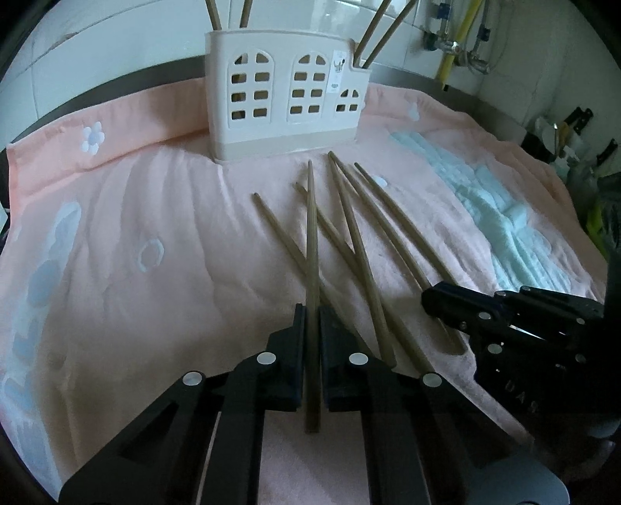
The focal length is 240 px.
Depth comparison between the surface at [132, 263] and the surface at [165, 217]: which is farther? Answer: The surface at [165, 217] is the farther one.
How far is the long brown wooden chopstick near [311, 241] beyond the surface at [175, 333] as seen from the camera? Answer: Roughly 5.3 cm farther from the camera.
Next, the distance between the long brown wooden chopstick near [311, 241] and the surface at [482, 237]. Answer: 18.6 cm
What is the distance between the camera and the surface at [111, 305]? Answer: That's 11.4 cm.
